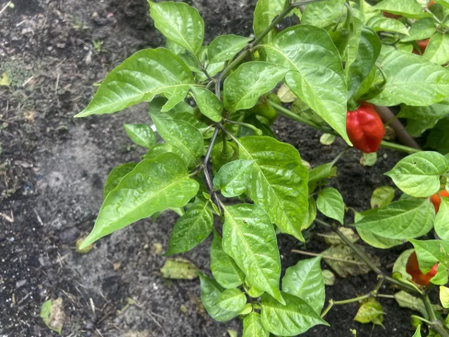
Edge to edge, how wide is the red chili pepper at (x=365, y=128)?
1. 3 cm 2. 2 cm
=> 1.
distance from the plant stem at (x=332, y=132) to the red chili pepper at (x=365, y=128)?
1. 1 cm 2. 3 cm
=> 2.
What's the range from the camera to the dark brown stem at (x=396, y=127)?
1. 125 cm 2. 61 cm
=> 2.
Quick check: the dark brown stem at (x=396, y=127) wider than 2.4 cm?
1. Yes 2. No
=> 2.
